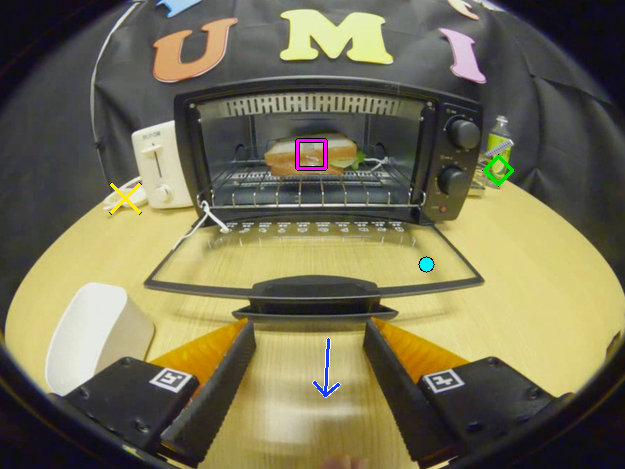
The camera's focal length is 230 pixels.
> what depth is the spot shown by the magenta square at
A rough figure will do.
About 9 inches.
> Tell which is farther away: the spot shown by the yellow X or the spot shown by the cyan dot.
The spot shown by the yellow X.
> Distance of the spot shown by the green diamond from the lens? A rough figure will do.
About 15 inches.
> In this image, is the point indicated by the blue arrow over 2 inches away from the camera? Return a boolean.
True
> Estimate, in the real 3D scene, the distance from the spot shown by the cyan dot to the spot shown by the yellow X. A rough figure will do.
About 21 inches.
